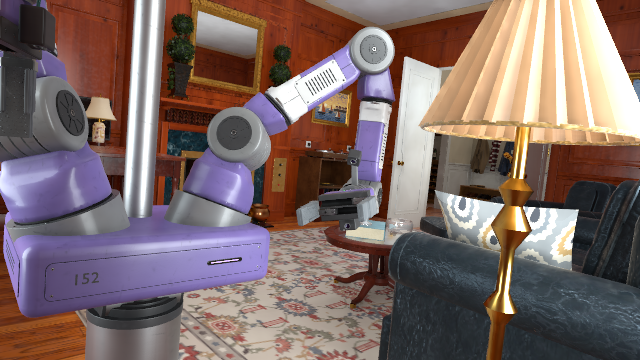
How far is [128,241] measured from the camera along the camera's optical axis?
1.915ft

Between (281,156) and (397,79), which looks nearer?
(281,156)

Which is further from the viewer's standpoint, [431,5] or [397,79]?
[397,79]

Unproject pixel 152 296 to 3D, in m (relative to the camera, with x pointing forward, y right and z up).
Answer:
(0.615, -0.258, -0.179)

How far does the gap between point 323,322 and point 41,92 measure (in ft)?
5.907

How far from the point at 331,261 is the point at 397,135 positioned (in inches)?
82.62

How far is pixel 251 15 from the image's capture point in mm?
4242

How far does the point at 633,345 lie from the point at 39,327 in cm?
213.3

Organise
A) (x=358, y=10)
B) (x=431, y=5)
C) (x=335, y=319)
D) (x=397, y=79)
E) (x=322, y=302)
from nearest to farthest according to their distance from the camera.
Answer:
(x=335, y=319) → (x=322, y=302) → (x=431, y=5) → (x=358, y=10) → (x=397, y=79)

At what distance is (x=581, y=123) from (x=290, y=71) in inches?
161.92

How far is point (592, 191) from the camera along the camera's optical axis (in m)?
3.143

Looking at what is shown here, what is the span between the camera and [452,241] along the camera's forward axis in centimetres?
132.2

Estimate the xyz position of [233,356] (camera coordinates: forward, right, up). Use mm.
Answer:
(1659, -359, -732)

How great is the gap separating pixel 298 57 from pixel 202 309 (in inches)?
145.05

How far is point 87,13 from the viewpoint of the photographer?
3.476 metres

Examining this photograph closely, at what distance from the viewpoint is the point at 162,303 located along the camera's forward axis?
713 millimetres

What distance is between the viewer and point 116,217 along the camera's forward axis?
621 mm

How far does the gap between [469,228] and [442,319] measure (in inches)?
12.14

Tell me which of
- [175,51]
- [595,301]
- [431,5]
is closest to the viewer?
[595,301]

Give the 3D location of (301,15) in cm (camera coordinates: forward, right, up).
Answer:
(466.7, -21.6, 192.0)

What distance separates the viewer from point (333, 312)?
2.213 meters

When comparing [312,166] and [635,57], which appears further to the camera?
[312,166]

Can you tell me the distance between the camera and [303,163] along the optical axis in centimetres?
511.4
